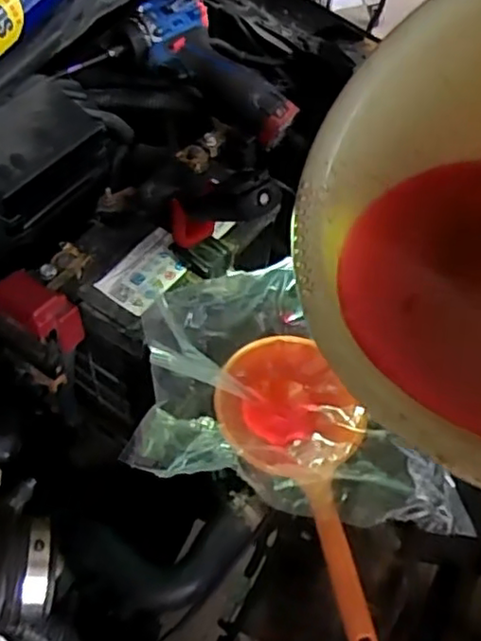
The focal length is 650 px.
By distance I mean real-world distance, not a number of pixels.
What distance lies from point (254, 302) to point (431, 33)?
9.35 inches

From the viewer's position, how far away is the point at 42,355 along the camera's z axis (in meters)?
0.529

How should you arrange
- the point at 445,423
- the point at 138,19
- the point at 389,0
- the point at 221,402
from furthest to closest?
the point at 389,0 → the point at 138,19 → the point at 221,402 → the point at 445,423

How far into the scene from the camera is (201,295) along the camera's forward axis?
0.487m

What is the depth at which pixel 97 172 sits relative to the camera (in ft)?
2.159

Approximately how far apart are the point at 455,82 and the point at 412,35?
60 millimetres

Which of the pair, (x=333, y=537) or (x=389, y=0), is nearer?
(x=333, y=537)

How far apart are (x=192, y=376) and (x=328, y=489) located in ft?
0.392

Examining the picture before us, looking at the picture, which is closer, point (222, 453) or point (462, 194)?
point (222, 453)

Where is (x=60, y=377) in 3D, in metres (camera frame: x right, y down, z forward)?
(-0.156, 0.049, 0.557)

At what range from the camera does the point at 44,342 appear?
519mm

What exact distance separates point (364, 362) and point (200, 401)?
12.2 centimetres

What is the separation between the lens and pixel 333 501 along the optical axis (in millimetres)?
431

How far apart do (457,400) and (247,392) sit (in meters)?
0.149

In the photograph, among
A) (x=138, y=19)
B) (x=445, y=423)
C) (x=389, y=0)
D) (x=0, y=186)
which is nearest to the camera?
(x=445, y=423)

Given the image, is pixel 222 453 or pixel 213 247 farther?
pixel 213 247

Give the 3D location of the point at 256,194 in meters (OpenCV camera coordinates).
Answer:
(0.011, -0.091, 0.467)

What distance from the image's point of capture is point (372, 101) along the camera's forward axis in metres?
0.491

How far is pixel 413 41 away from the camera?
1.556ft

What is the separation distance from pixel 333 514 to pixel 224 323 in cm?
15.6

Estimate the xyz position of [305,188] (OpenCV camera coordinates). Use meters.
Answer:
(0.047, -0.097, 0.473)

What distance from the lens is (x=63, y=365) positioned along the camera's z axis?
0.553 m

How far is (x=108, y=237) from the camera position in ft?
1.995
